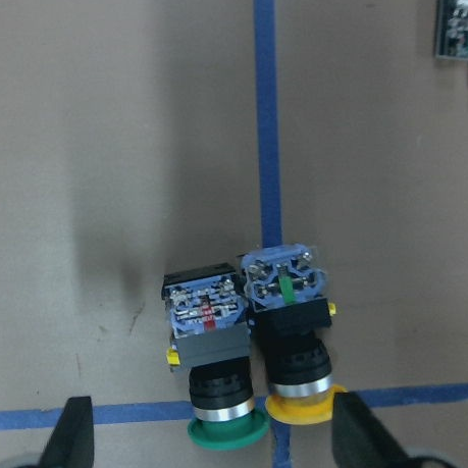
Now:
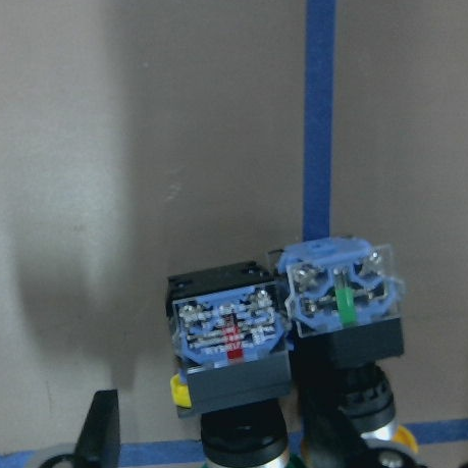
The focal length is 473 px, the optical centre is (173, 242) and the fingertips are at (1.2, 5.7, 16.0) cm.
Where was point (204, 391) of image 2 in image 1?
[188, 351]
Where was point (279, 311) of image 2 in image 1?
[240, 293]
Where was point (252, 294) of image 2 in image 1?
[220, 281]
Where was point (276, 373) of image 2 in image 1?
[239, 338]
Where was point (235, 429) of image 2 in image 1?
[213, 380]
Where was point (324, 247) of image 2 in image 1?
[275, 250]
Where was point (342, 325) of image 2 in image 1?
[285, 304]
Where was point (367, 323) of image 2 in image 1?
[303, 302]
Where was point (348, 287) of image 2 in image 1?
[288, 276]
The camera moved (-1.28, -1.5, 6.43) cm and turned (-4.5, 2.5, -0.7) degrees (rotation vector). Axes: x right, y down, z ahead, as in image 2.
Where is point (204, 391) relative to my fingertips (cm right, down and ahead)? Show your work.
Match in image 1: (188, 351)
Lens distortion: small
Without the rotation = (188, 351) rotated by (4.5, -2.5, 0.7) degrees = (166, 313)
Shift in y = 313 - 391 = -78 px
Pixels from centre = 313 - 242 = 71 px
Depth = (focal length * move down - pixels from centre * move ahead) / shift = (473 * (-1.5) - 71 * 6.43) / (-78) = (-709.5 - 456.53) / (-78) = -1166.03 / (-78) = 14.9 cm
Right of the camera = (x - centre x) * depth / focal length = (204 - 173) * 14.9 / 473 = 1.0 cm
Down from the camera = (y - centre y) * depth / focal length = (391 - 242) * 14.9 / 473 = 4.7 cm
Offset = (right, down, depth) - fingertips = (1.0, 4.7, 14.9) - (1.2, 5.7, 16.0) = (-0.2, -1.0, -1.1) cm
Between the fingers? maybe
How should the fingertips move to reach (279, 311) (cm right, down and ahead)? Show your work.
Match in image 1: (240, 293)
Lens distortion: small
Without the rotation = (240, 293) rotated by (4.5, -2.5, 0.7) degrees = (218, 256)
Shift in x = 218 - 279 = -61 px
Pixels from centre = 218 - 173 = 45 px
Depth = (focal length * move right - pixels from centre * move ahead) / shift = (473 * (-1.28) - 45 * 6.43) / (-61) = (-605.44 - 289.35) / (-61) = -894.79 / (-61) = 14.7 cm
Right of the camera = (x - centre x) * depth / focal length = (279 - 173) * 14.7 / 473 = 3.3 cm
Down from the camera = (y - centre y) * depth / focal length = (311 - 242) * 14.7 / 473 = 2.1 cm
Offset = (right, down, depth) - fingertips = (3.3, 2.1, 14.7) - (1.2, 5.7, 16.0) = (2.1, -3.6, -1.3) cm
Between the fingers? no
